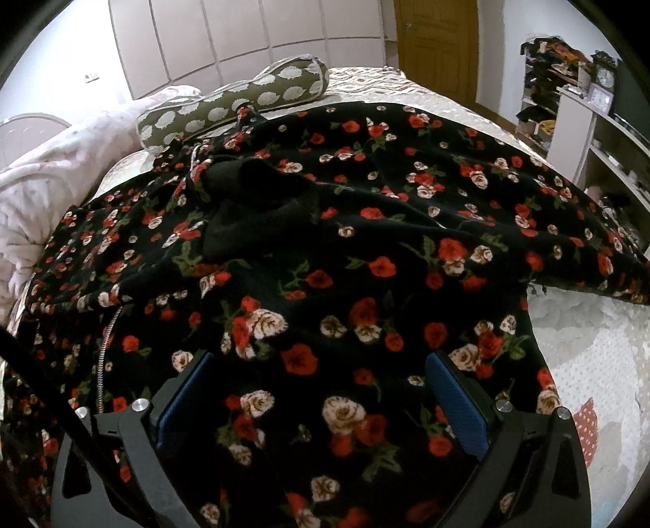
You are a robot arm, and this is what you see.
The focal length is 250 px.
Locate the floral garment with one point. Don't guess: give "absent" if it isn't shown.
366,252
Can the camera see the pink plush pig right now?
Nope.
Using depth, how far is the point at 445,340 from the point at 389,384? In m, please.
About 0.036 m.
